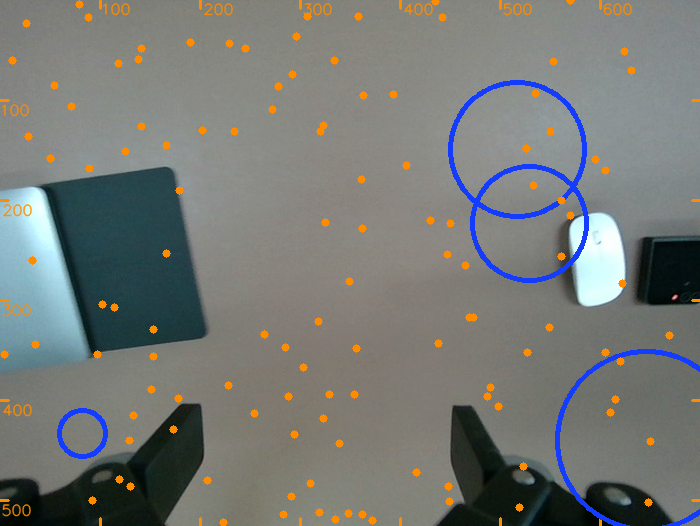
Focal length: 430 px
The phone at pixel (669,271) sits 50.8 centimeters from the camera.
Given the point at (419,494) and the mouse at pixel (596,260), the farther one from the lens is the point at (419,494).
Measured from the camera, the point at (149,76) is 46.2 centimeters away.
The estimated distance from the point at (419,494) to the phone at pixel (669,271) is 42.6 centimeters.
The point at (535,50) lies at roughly 46.6 centimeters from the camera.
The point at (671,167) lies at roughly 49.4 centimeters from the camera.
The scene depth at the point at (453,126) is 48.0 centimeters.
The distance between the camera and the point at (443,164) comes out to 48.7 centimeters.
